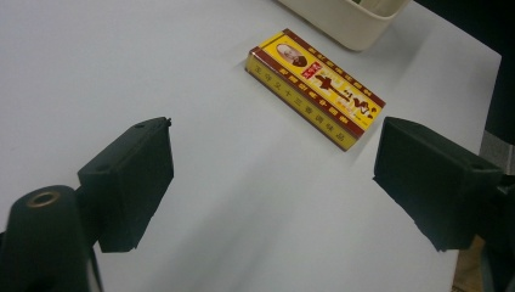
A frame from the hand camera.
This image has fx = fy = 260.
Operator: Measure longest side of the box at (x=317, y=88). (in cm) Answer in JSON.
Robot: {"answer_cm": 11.9}
